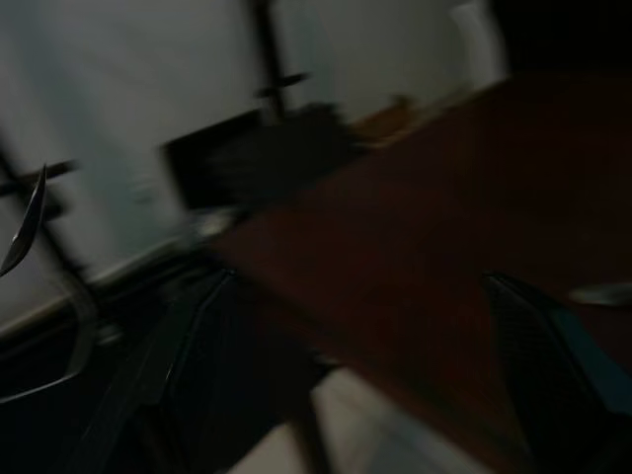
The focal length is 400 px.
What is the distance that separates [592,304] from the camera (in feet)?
0.748

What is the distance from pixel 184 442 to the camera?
74 mm

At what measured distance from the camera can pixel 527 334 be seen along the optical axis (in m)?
0.088

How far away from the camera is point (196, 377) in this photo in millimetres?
81

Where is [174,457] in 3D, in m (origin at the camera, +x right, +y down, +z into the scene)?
(-0.025, 0.039, 0.072)

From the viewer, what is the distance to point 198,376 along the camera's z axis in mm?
83

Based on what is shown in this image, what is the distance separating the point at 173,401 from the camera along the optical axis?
0.070 meters

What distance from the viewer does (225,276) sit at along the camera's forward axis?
4.03 inches

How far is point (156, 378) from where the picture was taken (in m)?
0.070

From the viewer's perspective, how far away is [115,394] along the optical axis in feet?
0.224
